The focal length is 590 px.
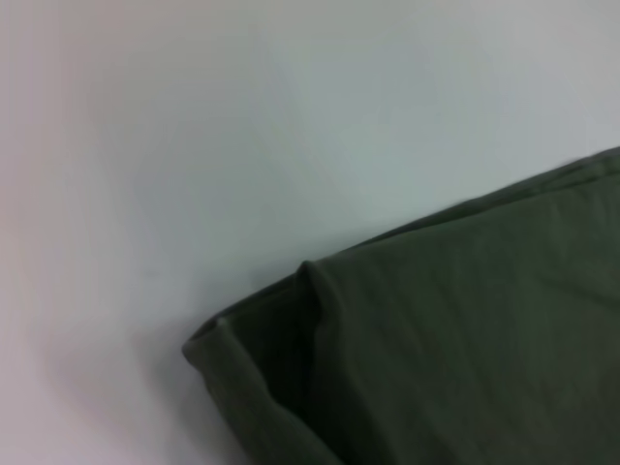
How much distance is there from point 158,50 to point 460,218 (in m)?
0.164

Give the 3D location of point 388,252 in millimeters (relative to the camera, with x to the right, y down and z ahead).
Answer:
(36, 7, 252)

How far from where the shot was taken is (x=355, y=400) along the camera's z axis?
0.208m

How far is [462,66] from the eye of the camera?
1.255 ft

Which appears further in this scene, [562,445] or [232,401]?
[562,445]

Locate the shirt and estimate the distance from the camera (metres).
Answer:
(435,357), 0.233 metres

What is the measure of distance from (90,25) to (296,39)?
108 millimetres

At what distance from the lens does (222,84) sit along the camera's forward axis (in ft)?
0.901

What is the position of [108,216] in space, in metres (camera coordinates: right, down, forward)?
(-0.071, -0.007, 0.215)

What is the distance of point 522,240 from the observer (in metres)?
0.298

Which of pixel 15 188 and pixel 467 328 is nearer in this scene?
pixel 15 188

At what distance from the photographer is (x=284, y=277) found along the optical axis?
0.237 m

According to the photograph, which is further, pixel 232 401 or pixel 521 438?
pixel 521 438

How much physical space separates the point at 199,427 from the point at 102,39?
168 millimetres

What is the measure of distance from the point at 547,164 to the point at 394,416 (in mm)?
226

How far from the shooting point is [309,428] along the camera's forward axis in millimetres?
211

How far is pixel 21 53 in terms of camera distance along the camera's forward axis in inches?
9.14

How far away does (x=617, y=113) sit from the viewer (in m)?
0.454
